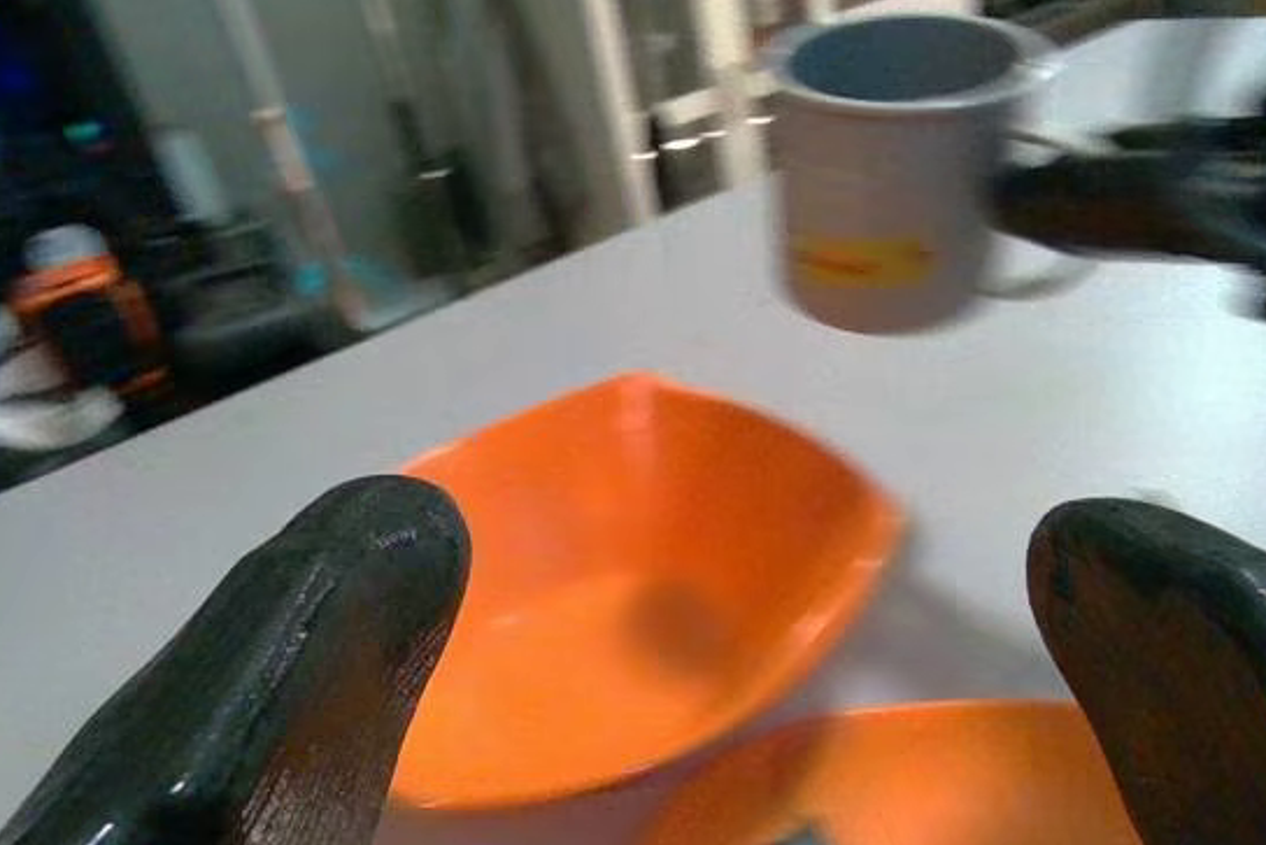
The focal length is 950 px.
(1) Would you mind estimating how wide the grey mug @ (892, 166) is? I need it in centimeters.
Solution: 6.6
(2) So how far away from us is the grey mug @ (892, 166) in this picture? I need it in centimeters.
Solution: 26.5
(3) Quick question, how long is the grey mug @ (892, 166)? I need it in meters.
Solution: 0.103
